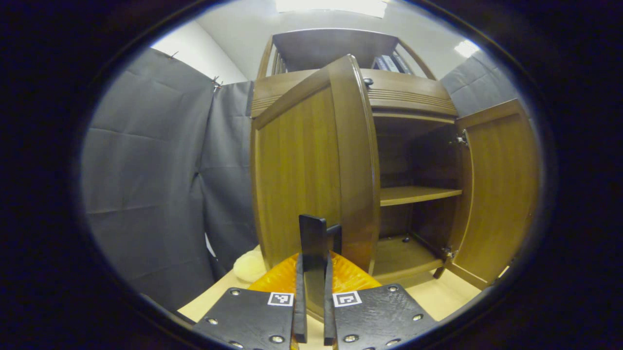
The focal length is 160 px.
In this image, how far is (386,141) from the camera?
62.1 centimetres

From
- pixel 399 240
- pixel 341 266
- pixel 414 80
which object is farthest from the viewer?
pixel 399 240

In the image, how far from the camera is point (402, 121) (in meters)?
0.348

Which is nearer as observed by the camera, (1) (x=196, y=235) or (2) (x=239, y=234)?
(1) (x=196, y=235)

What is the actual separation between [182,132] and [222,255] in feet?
3.166

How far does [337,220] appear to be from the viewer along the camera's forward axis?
0.158 metres

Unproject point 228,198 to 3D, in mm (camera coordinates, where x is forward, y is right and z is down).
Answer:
(874, -521, 158)

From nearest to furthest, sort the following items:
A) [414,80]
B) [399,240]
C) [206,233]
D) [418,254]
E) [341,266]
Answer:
[341,266] < [414,80] < [418,254] < [399,240] < [206,233]

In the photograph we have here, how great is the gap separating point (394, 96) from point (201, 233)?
1.154 meters

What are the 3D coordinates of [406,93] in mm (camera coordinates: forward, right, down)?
(301, 254, -251)

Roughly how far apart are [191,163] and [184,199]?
0.847 ft

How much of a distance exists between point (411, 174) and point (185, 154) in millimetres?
1247

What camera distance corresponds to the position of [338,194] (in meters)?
0.162

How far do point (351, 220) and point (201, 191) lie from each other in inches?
39.51

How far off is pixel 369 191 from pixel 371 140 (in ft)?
0.167

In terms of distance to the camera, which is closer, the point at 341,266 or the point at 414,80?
the point at 341,266

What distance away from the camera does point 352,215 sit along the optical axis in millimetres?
144

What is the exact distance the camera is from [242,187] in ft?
2.944

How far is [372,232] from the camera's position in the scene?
0.400 feet

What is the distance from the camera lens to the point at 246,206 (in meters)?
0.891

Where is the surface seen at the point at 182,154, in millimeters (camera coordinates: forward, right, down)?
(687, -761, -149)

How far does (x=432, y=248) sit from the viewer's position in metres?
0.408

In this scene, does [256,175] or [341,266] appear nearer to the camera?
[341,266]
